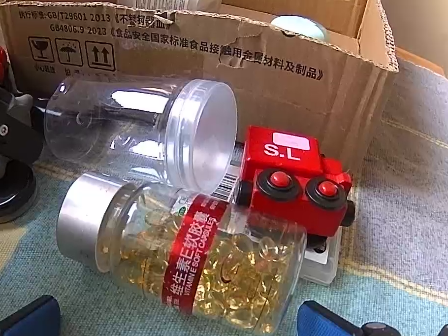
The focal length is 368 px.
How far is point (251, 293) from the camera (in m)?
0.123
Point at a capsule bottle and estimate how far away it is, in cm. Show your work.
Position in the image: (192, 254)
Edges: (60, 209), (295, 286)
Size in pixels = √((295 − 60)² + (286 − 209)²) = 247 px
Real size ≈ 9.0 cm
Depth = focal length × real size / size in pixels = 368 × 9.0 / 247 = 13.4 cm
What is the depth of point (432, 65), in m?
0.344
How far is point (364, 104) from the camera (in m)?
0.158
